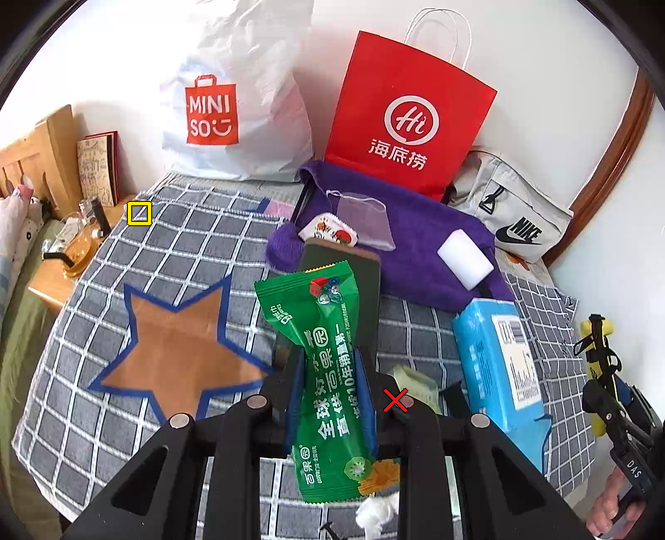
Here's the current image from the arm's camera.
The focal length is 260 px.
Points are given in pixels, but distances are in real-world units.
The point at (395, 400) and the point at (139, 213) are 38.2 cm apart.
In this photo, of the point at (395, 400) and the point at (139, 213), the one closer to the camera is the point at (395, 400).
